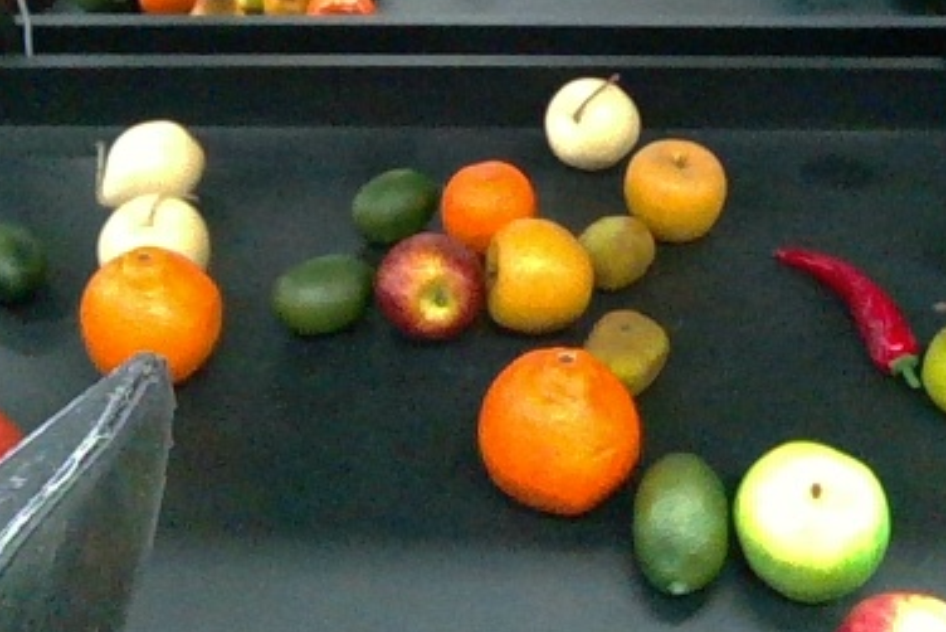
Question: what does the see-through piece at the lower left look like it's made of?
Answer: clear plastic

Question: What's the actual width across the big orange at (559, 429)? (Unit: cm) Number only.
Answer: 9.5

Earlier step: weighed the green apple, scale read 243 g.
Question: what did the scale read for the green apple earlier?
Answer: The scale read 243 g.

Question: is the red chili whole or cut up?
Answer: whole

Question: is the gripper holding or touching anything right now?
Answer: It doesn't look to be holding anything, though the clear tip at the lower left overlaps an orange in view, so contact is hard to rule out.

